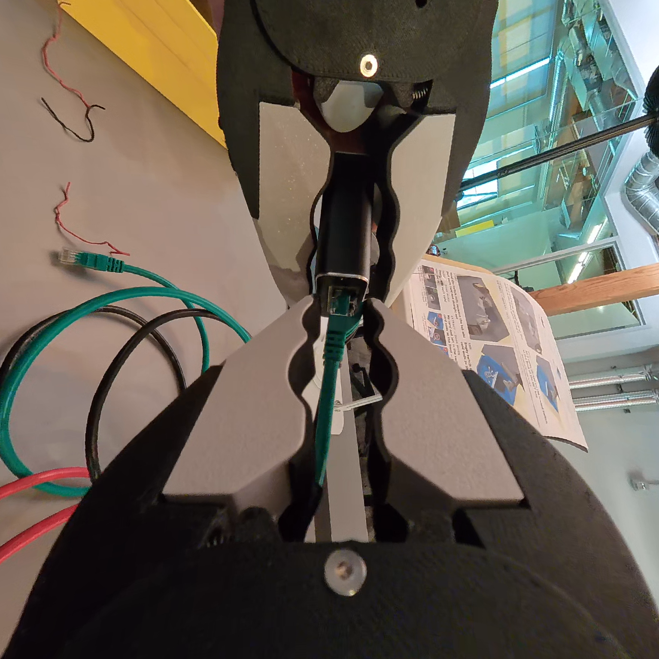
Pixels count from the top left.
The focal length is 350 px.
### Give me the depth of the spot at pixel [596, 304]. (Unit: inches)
93.0 in

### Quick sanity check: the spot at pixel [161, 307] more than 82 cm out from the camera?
no

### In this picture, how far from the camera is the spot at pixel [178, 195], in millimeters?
390 mm

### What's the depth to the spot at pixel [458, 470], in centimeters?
6.6 cm

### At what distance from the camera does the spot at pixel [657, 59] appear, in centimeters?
247.4 cm

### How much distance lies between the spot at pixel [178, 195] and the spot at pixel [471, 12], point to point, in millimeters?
352 mm

